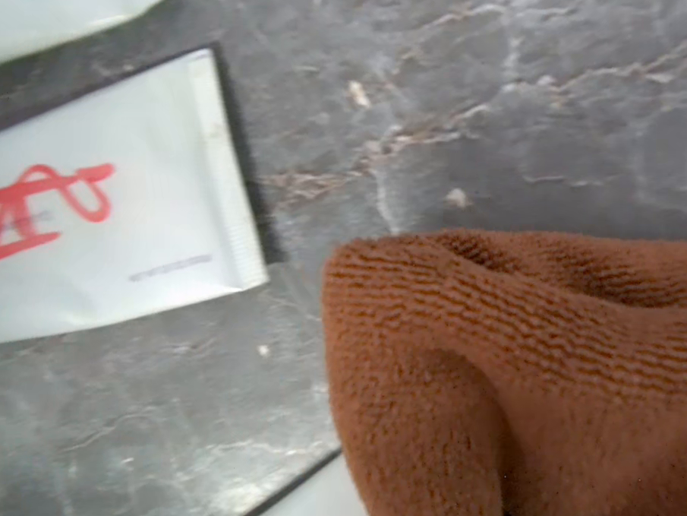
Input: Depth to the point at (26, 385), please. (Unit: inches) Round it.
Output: 6 in
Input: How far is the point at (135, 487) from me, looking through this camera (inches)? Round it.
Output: 6 in
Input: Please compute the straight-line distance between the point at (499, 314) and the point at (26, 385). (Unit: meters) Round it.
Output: 0.13 m
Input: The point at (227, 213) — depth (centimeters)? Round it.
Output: 12 cm
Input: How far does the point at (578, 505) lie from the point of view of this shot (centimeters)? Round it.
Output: 8 cm
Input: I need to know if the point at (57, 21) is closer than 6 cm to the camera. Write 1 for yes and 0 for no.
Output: 0
